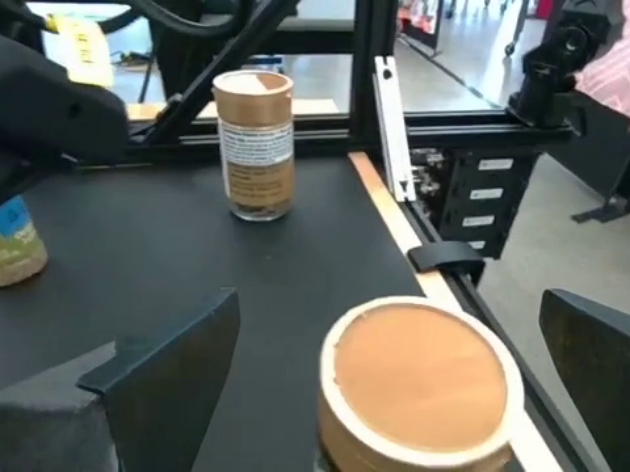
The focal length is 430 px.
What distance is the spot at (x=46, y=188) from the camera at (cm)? 40.8 cm
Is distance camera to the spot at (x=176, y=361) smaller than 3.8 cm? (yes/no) no
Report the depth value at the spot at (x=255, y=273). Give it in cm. 31.9 cm
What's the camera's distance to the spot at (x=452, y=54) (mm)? 3743 mm
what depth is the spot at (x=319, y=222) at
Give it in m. 0.375 m
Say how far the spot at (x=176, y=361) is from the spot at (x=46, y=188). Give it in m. 0.401 m
